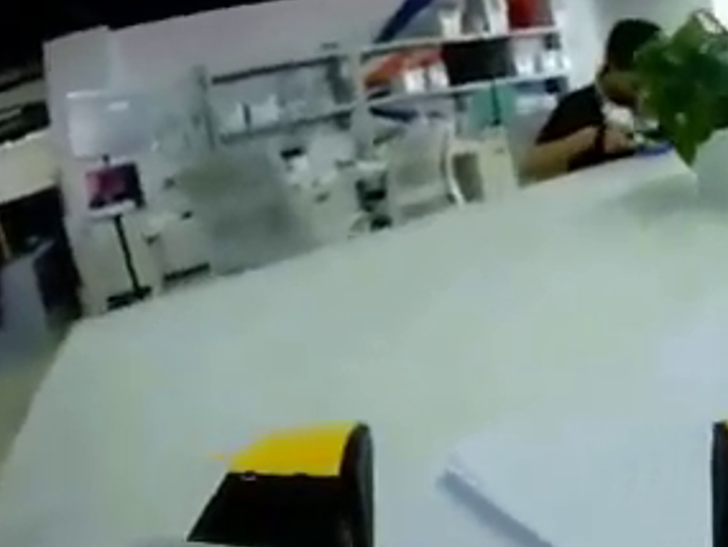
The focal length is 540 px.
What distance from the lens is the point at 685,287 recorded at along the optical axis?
51.7cm

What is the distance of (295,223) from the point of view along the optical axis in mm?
1756

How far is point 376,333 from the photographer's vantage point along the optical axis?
2.143ft

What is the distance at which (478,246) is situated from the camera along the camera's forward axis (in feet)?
3.054

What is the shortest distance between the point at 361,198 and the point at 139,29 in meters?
3.104

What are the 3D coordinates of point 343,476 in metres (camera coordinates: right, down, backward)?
(-0.006, 0.037, -0.094)

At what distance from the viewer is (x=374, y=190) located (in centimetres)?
328.0

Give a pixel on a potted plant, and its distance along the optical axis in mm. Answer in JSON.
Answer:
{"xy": [716, 88], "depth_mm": 676}

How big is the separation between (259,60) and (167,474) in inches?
198.94

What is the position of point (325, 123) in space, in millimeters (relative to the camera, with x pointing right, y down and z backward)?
(-409, -1411, -5109)

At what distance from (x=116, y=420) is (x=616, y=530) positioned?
53.6cm

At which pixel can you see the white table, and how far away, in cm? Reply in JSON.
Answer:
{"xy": [333, 343], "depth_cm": 65.9}

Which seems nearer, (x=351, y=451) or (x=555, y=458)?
(x=351, y=451)

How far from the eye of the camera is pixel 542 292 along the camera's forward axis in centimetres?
63.2

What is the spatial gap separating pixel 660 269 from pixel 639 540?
44.3cm

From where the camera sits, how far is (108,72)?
175.30 inches

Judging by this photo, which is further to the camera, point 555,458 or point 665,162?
point 665,162

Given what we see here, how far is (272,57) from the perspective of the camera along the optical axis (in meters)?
4.958
